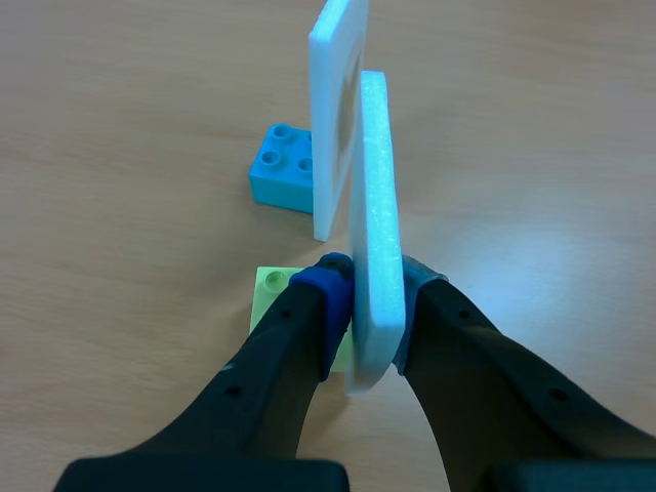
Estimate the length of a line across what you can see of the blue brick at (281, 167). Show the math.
Actual size ~ 3.6 cm
Edge pixels: (281, 124), (281, 207)
Apparent size = 207 - 124 = 83 px
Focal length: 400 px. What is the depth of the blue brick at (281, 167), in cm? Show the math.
Depth = focal length * actual size / apparent size = 400 * 3.6 / 83 = 17.3 cm
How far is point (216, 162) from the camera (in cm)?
19.0
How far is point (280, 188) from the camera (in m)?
0.165
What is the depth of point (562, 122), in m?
0.219
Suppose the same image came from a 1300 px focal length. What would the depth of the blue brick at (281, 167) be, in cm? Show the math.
Depth = focal length * actual size / apparent size = 1300 * 3.6 / 83 = 56.4 cm
